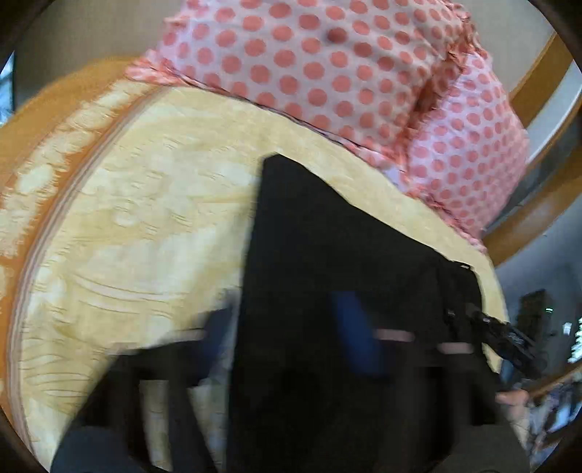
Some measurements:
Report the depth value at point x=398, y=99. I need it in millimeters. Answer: 293mm
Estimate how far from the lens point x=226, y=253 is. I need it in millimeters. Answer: 139mm
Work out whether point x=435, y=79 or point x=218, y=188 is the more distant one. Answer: Point x=435, y=79
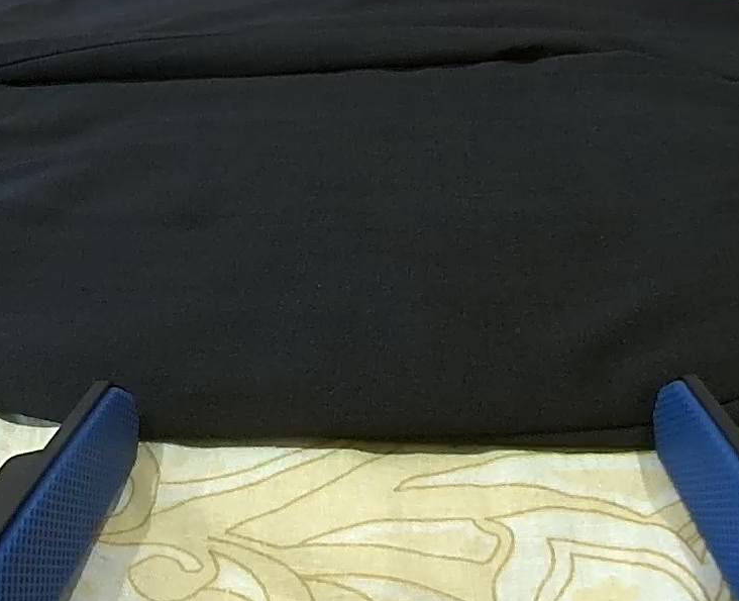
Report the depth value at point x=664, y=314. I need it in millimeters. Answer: 130mm
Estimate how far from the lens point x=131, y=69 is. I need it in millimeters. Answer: 252mm
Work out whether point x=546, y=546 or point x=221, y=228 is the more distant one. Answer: Point x=221, y=228
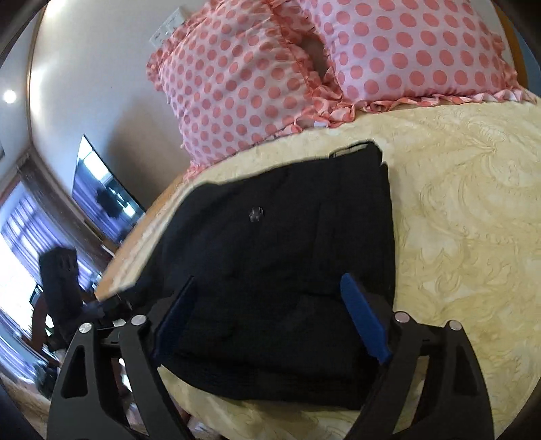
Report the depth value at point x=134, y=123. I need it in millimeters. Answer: 715mm
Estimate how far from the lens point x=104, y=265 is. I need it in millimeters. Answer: 2133mm
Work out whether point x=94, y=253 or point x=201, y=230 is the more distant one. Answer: Point x=94, y=253
